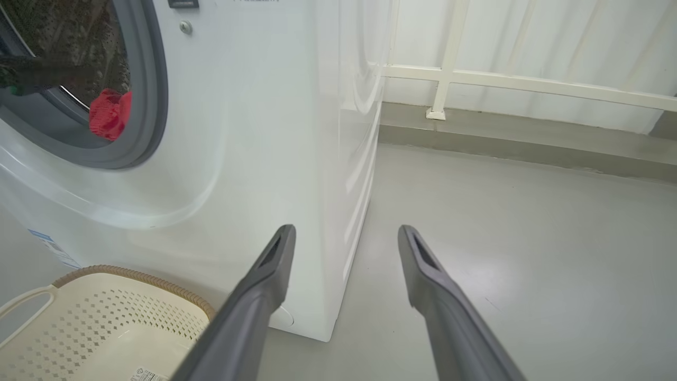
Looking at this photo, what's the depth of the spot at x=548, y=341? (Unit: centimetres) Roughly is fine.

42 cm

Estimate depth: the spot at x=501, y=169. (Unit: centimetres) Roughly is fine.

81 cm

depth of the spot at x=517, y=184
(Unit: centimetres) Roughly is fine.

75 cm

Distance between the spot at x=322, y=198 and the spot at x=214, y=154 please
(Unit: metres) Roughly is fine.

0.11 m

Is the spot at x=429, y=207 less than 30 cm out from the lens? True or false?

False

